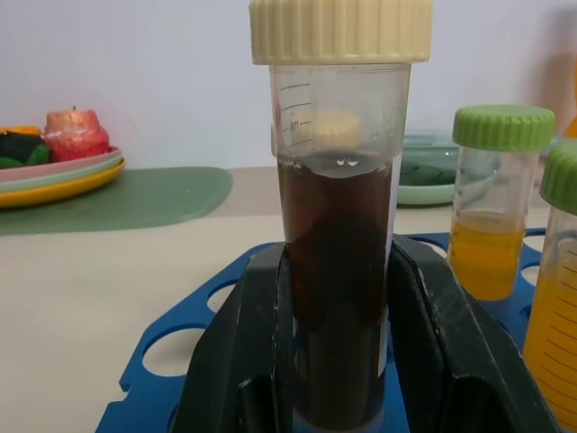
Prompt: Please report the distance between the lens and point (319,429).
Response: The depth is 9.8 centimetres.

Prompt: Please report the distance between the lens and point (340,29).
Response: The depth is 6.6 centimetres.

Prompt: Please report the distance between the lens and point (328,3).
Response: The depth is 6.5 centimetres.

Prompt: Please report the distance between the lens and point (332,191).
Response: The depth is 7.7 centimetres.

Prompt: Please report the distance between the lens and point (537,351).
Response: The depth is 11.7 centimetres.

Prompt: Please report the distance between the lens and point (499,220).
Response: The depth is 15.7 centimetres.

